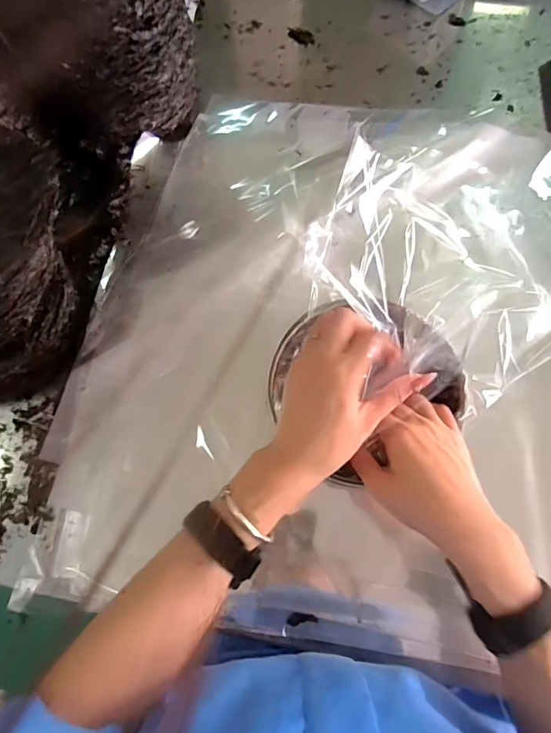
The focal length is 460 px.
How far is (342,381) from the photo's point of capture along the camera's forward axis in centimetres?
35.1

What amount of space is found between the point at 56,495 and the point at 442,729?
37.4cm

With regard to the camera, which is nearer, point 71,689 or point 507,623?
point 71,689

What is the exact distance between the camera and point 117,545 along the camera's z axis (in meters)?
0.450

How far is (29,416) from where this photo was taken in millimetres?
495

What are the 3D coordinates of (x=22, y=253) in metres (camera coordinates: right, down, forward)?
(-0.211, -0.094, 0.376)

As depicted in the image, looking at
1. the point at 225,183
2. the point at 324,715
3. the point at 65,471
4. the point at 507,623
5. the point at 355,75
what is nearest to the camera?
the point at 324,715

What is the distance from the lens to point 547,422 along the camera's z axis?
48.2 cm

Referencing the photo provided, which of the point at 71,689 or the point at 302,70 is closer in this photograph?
the point at 71,689

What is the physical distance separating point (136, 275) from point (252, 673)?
0.398m

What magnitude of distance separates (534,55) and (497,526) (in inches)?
26.18

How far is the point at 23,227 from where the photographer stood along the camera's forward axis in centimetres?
38.3

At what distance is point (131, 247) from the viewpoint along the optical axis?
54.3cm

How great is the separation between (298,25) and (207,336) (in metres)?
0.516

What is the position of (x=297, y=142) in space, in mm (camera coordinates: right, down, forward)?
(28, -287, 584)

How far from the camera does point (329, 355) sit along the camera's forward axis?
359 millimetres

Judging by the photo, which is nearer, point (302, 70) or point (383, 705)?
point (383, 705)

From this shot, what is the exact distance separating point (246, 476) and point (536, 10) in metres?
0.809

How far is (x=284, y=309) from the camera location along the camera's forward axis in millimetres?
503

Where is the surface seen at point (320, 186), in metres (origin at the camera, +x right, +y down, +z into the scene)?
(0.052, -0.211, 0.534)

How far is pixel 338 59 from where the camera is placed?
0.653 meters

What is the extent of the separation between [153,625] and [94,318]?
31.3 cm

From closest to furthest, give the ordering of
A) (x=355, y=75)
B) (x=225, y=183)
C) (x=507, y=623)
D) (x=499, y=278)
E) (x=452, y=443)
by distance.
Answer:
1. (x=507, y=623)
2. (x=452, y=443)
3. (x=499, y=278)
4. (x=225, y=183)
5. (x=355, y=75)
